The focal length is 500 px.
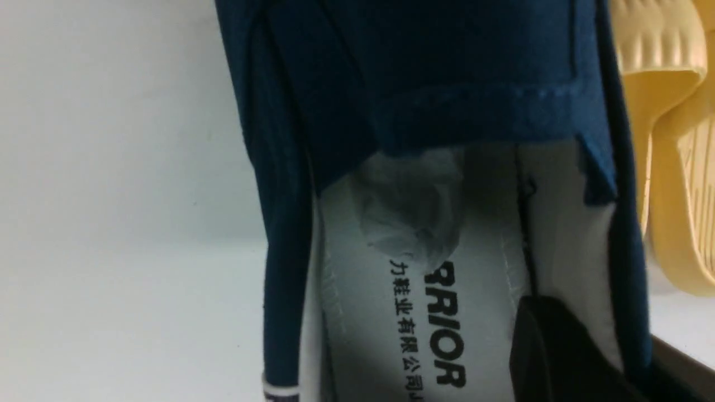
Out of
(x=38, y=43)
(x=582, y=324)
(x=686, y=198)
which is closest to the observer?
(x=582, y=324)

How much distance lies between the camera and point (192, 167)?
27.1 centimetres

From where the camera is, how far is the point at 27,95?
0.819ft

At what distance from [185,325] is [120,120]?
0.377 feet

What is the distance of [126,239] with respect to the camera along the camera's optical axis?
0.879 ft

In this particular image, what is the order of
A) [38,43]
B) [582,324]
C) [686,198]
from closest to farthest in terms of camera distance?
[582,324], [38,43], [686,198]

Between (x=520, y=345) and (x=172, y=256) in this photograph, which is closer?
(x=520, y=345)

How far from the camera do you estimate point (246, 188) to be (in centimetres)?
27.8

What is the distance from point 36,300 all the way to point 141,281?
0.052 metres

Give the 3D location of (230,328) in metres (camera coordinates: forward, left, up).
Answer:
(0.286, 0.073, -0.069)

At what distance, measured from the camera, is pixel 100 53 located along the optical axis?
0.254 metres

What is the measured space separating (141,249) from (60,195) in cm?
4.7

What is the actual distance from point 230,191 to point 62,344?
0.119 m

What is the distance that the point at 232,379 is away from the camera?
29.0cm

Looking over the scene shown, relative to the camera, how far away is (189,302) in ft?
0.917

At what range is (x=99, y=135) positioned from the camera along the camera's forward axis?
259mm

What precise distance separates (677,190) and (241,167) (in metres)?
0.259

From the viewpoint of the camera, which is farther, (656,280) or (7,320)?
(656,280)

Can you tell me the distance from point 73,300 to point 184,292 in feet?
0.181

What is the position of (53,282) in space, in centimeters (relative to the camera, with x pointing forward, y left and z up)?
(26.3, 15.9, -3.9)

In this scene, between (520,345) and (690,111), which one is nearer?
(520,345)

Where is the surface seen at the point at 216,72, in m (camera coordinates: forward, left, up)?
(0.267, 0.076, 0.071)

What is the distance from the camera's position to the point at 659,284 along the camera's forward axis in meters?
0.342
